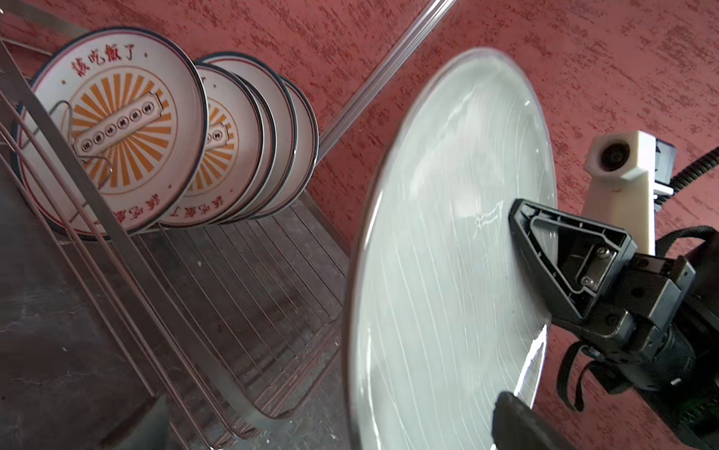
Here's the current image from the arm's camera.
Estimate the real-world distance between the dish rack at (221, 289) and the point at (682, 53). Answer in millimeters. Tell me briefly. Around 876 millimeters.
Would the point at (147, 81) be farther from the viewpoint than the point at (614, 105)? no
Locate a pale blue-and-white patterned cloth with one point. There isn't a pale blue-and-white patterned cloth in this view.
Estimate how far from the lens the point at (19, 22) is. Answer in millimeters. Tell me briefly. Maybe 353 millimeters.
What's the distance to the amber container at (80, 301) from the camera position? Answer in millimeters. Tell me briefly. I don't see the amber container anywhere in the frame.
